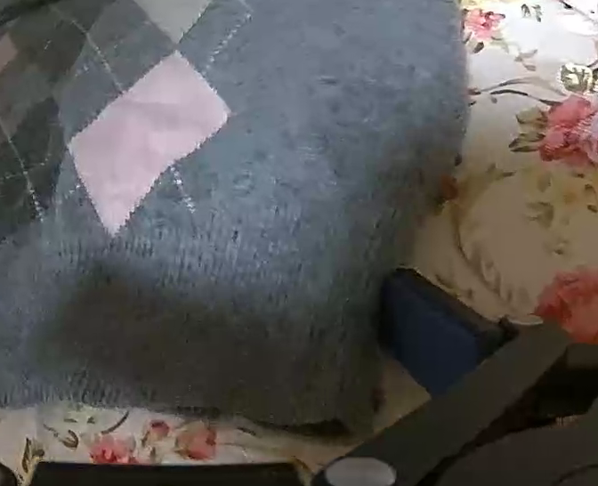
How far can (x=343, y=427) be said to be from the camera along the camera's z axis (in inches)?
5.20

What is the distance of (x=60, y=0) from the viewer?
342 mm

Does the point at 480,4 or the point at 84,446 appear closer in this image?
the point at 84,446

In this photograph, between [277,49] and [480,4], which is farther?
[277,49]

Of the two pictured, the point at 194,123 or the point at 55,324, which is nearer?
the point at 55,324

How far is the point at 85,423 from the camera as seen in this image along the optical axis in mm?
160

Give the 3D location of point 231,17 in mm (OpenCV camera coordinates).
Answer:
(-24, -85, 239)

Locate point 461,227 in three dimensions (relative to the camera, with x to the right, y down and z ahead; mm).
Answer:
(37, -3, 147)

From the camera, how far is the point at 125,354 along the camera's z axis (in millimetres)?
165

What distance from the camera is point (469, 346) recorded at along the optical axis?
99mm

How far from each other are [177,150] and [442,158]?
8.8 cm

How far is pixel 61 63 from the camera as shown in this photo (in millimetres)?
276

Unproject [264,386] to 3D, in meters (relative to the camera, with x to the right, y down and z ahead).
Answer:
(-0.007, 0.032, 0.143)

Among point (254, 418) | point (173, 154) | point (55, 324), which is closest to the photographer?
point (254, 418)

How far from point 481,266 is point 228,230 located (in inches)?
2.72

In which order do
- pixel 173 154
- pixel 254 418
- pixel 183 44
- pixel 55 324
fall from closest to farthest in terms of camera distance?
pixel 254 418, pixel 55 324, pixel 173 154, pixel 183 44

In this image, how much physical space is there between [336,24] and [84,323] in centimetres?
12.2

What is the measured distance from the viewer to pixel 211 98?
21.4 cm

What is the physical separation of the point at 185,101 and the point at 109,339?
0.090 meters

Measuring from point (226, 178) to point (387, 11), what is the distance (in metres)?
0.073

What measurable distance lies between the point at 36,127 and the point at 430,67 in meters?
0.164

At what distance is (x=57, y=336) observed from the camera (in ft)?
0.586

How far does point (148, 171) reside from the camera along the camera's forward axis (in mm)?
206
